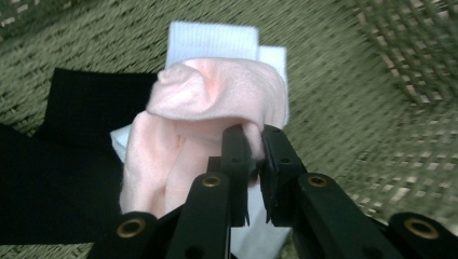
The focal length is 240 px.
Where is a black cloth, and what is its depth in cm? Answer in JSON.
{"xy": [61, 165], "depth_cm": 14.6}
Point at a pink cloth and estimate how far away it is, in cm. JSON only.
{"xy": [214, 94], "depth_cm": 12.2}
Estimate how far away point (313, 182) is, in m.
0.072
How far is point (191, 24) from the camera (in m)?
0.180
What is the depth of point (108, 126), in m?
0.164
